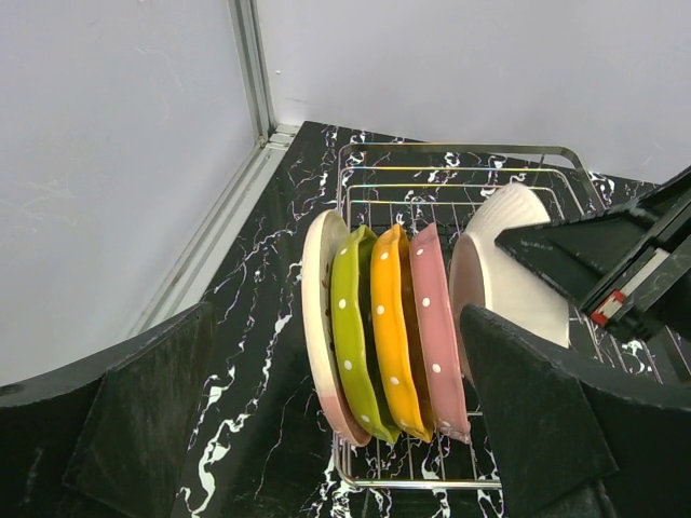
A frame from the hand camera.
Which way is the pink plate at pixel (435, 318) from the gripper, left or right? right
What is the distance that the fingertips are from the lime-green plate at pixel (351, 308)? approx. 0.155 m
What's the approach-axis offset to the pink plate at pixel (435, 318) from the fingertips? approx. 0.085 m
